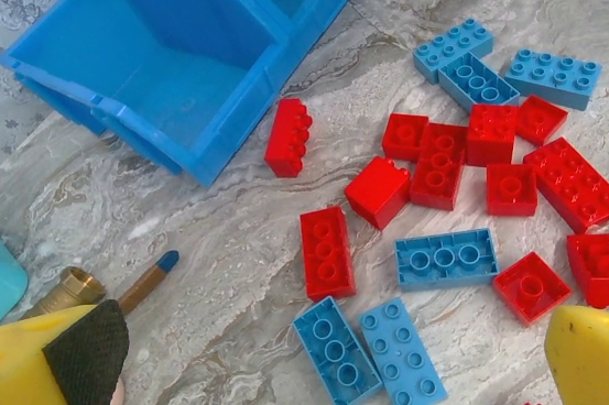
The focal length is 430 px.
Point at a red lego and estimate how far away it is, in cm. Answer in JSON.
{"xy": [577, 192], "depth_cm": 28.2}
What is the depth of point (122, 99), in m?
0.502
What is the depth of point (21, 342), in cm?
7.2
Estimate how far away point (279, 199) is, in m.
0.372
